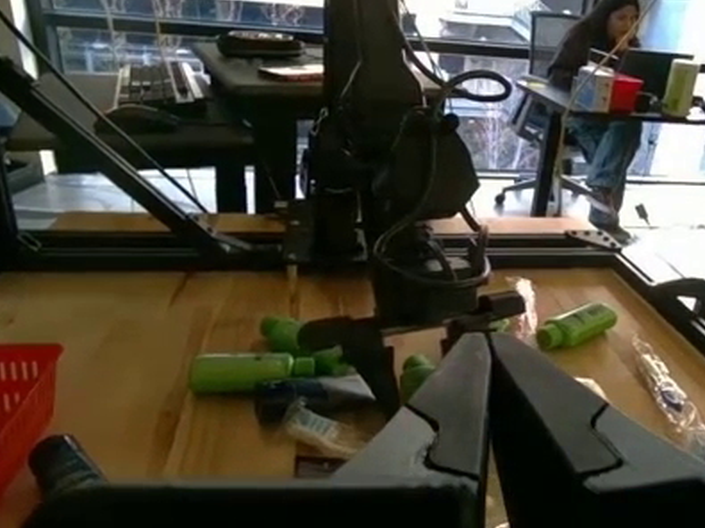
I'm checking: the spot at (543, 173) further than 6 m from the camera? Format: JSON
Answer:
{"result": false}
I'm checking: the spot at (127, 361) further than 0.3 m from the camera? Format: JSON
Answer:
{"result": true}
I'm checking: the spot at (666, 100) further than 1 m from the camera? Format: JSON
Answer:
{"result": true}
I'm checking: the spot at (518, 4) further than 5 m from the camera? Format: JSON
Answer:
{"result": false}
I'm checking: the spot at (646, 177) further than 2 m from the camera? Format: JSON
Answer:
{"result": true}
